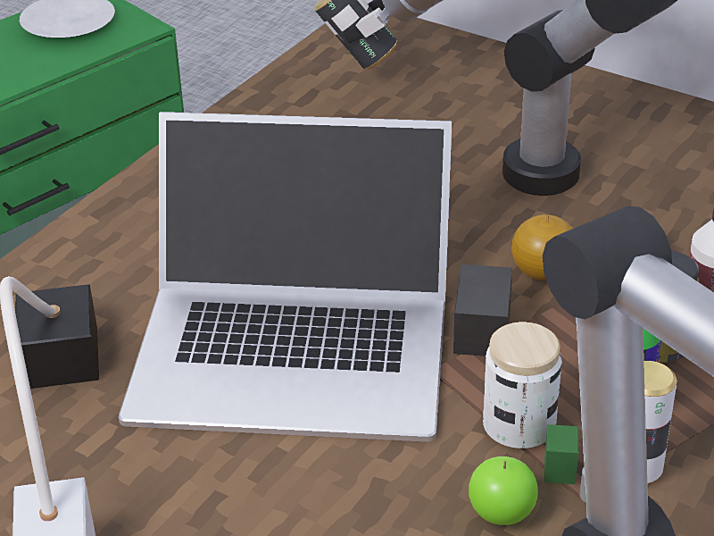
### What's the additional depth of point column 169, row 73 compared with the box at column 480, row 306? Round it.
Point column 169, row 73 sits 106 centimeters further back.

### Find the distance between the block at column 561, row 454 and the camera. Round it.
Its depth is about 149 centimeters.

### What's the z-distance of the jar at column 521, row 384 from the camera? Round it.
Depth: 150 centimeters.

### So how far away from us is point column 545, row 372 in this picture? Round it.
Roughly 150 centimeters.

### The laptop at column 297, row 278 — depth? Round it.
About 176 centimeters from the camera.

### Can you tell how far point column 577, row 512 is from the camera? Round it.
Close to 149 centimeters.

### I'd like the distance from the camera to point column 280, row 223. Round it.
Point column 280, row 223 sits about 175 centimeters away.

